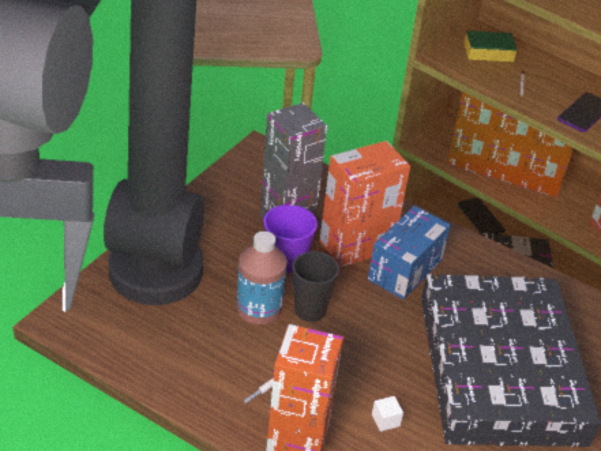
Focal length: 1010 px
Euclidean distance the box at (303, 394) to the block at (387, 413)	0.6 feet.
the box at (303, 394) z-depth	4.0 feet.
distant one of the spot at (352, 237), the spot at (108, 166)	The spot at (108, 166).
the spot at (406, 158) distance to camera	8.6 feet.
3D distance between the spot at (406, 158) and the spot at (27, 228)	3.3 feet.
point-to-point distance the spot at (108, 166)–the spot at (205, 220)	4.1 feet.
the block at (387, 413) observed depth	4.4 feet.
less depth (the spot at (513, 327) vs the spot at (27, 228))	The spot at (513, 327).
